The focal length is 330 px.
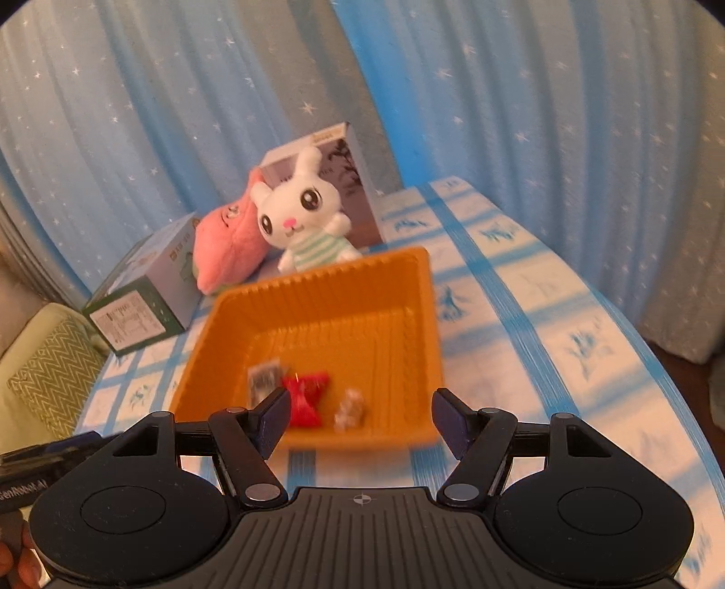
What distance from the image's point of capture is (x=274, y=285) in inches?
15.58

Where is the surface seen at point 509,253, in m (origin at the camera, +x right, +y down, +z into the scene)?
(0.189, -0.076, 0.402)

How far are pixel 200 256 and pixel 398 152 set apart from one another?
434 mm

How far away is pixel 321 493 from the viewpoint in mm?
57

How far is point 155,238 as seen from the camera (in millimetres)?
615

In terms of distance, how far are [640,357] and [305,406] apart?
0.32m

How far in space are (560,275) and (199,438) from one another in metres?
0.39

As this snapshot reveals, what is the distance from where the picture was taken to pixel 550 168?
56.6 cm

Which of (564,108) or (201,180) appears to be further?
(201,180)

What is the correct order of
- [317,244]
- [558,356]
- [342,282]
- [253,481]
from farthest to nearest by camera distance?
[317,244], [342,282], [558,356], [253,481]

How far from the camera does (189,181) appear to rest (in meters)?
0.74

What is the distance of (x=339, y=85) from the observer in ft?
1.69

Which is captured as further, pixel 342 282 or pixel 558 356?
pixel 342 282

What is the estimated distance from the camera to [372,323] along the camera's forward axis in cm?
38.7

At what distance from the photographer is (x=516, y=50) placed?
426mm

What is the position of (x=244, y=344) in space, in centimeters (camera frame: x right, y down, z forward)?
(-15.2, 4.0, 42.0)

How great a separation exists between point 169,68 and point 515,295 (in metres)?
0.79
